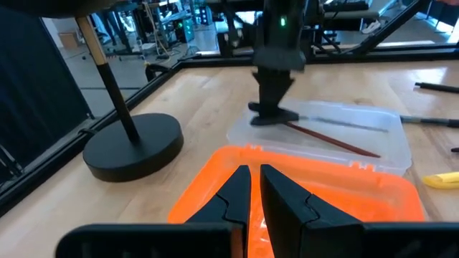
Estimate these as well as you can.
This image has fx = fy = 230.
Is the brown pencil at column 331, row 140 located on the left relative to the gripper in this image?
no

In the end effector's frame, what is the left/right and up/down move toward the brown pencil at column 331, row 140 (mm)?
136 to the right, 72 down

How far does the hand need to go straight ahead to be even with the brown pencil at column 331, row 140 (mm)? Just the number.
220

